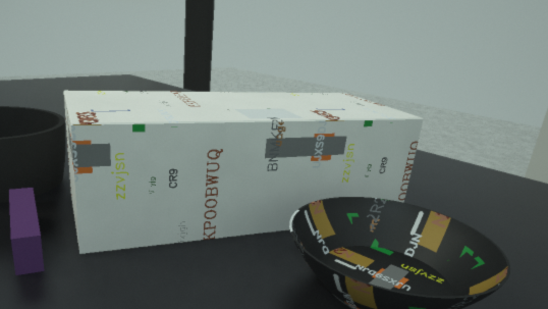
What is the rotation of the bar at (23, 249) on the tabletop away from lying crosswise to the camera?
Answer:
60 degrees
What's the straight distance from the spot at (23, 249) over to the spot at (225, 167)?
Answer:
0.115 m
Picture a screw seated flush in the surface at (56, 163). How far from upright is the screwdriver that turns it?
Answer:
83 degrees
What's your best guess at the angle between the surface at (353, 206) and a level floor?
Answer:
60 degrees
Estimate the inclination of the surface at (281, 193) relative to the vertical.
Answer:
0 degrees
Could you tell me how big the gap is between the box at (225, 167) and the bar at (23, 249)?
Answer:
0.019 m
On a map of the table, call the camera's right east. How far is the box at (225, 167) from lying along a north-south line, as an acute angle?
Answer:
62 degrees
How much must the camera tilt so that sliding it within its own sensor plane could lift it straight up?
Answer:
17 degrees
